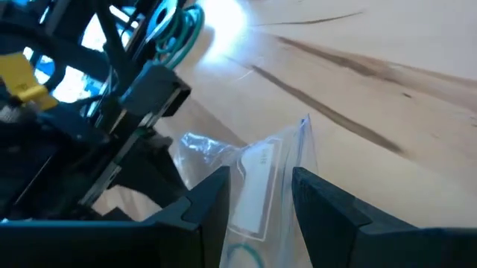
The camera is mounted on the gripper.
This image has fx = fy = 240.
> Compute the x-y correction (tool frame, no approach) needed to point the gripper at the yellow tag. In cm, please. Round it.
left: 13 cm / up: 4 cm
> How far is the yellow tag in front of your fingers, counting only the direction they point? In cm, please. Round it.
4 cm
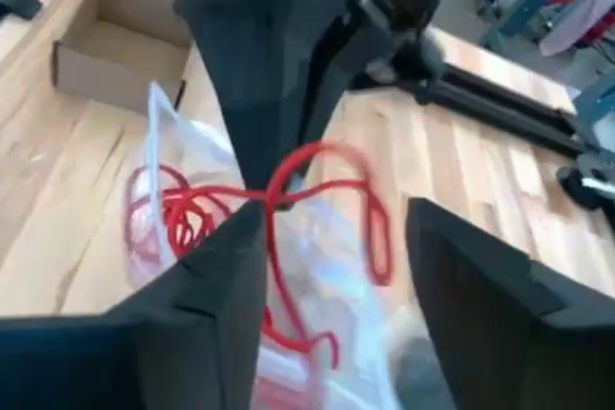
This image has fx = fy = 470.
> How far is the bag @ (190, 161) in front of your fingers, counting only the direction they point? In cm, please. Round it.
28 cm
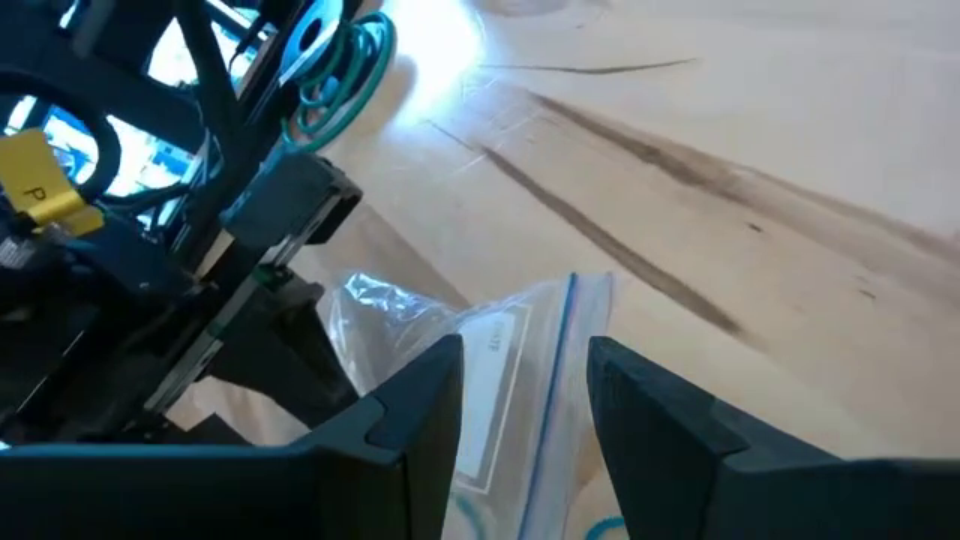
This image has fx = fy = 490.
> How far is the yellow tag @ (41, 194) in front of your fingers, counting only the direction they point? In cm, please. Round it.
4 cm
